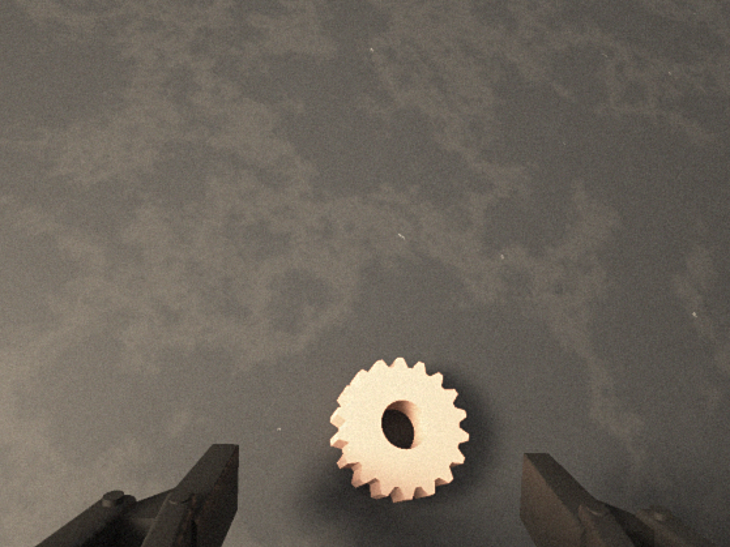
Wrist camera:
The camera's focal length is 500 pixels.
[request] Camera distance of point 556,76? Use cm.
[reply] 33.0 cm
[request] How far away does the gear seen at 425,419 sit from the point where this was shot? Use cm.
[reply] 19.0 cm
[request] What distance separates point 306,92 from the camera? Use cm.
[reply] 27.3 cm
